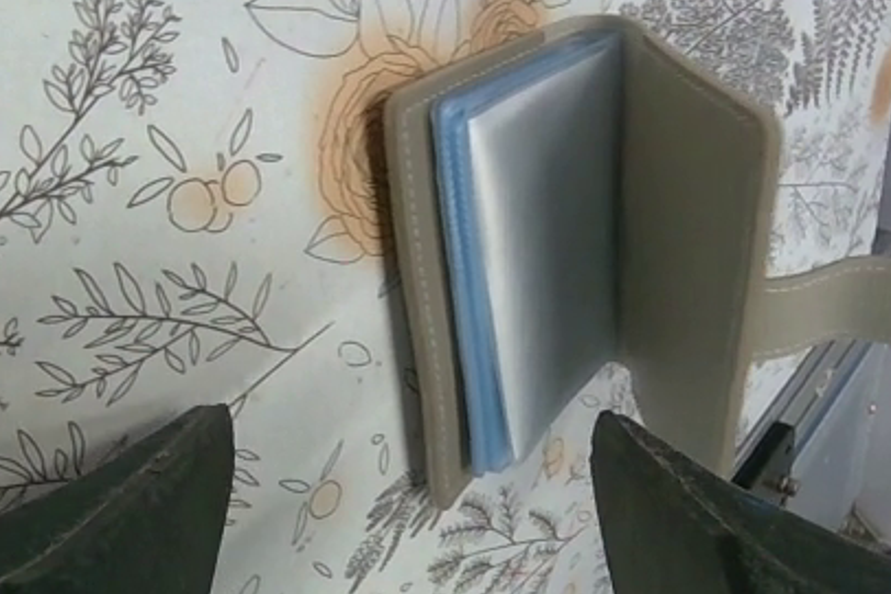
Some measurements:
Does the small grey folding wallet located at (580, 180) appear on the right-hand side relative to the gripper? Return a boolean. true
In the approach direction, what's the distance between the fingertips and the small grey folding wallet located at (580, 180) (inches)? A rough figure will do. 3 inches
